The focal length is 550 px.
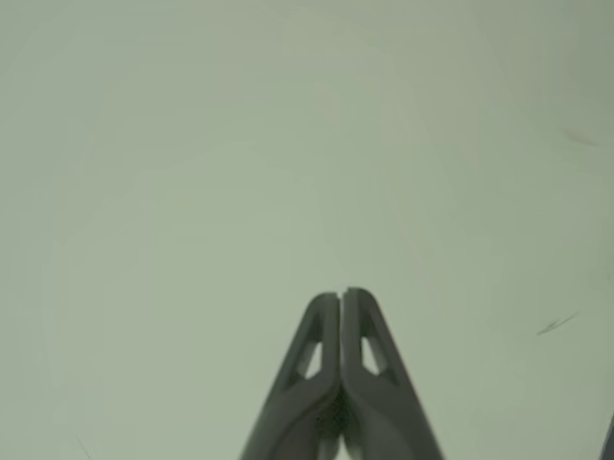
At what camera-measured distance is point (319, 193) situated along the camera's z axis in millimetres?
559

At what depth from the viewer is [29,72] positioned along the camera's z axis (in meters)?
0.48

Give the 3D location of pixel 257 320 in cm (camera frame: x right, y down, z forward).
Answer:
(-5.7, 10.7, 63.5)

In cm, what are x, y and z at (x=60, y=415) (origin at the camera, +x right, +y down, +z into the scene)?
(-31.2, 23.6, 67.7)

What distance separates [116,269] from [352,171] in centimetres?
26.8

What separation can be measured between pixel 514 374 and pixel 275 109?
470 millimetres

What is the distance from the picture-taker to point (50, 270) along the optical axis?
57.6 centimetres

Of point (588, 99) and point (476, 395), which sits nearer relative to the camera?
point (588, 99)

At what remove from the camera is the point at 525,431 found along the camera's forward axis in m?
0.77

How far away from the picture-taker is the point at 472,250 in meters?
0.61

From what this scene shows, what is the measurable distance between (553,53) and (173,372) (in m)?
0.53

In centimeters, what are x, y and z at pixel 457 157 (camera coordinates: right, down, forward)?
(14.9, -7.0, 55.2)

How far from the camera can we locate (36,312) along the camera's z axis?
0.60 meters

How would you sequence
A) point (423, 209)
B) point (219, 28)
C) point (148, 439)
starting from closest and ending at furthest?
point (219, 28)
point (423, 209)
point (148, 439)

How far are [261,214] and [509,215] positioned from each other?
0.26 m

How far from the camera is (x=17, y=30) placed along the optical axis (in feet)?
1.52

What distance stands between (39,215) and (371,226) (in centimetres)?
33.3

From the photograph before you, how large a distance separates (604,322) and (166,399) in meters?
0.56

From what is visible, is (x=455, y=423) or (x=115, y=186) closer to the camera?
(x=115, y=186)

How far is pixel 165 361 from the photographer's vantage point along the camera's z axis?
0.65m

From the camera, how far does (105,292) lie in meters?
0.60

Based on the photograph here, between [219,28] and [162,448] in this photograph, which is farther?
[162,448]

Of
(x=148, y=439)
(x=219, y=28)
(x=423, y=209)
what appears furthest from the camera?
(x=148, y=439)
